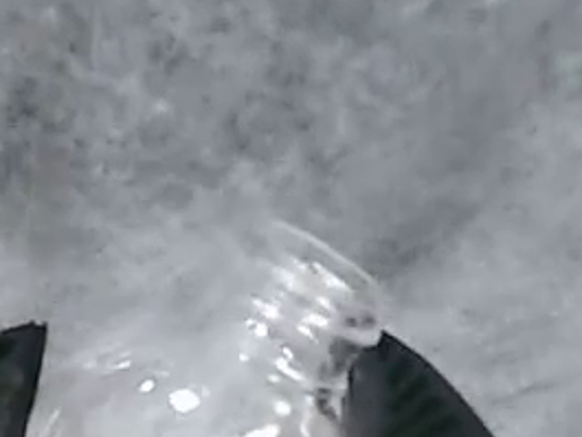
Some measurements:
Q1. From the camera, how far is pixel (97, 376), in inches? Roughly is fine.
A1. 6

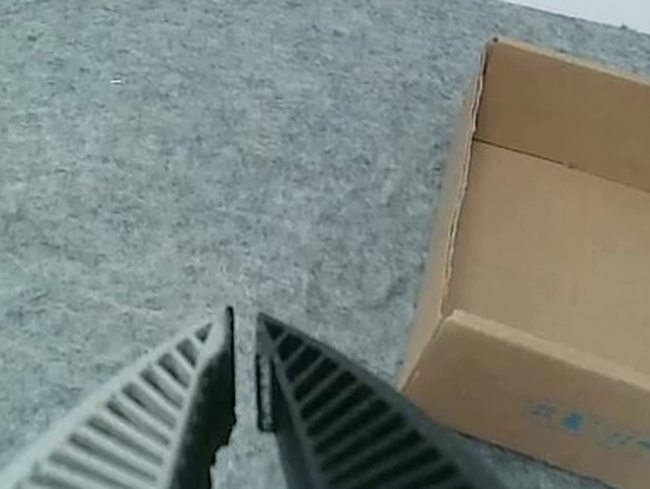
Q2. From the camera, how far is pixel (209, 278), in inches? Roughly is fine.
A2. 11

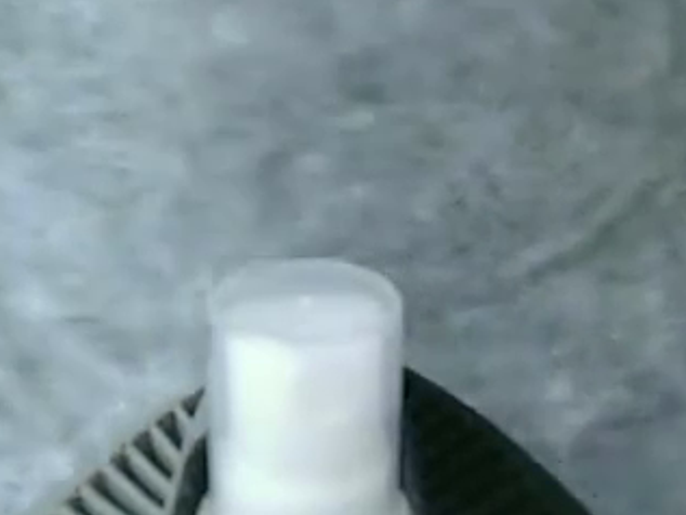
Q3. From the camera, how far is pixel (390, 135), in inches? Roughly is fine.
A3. 5

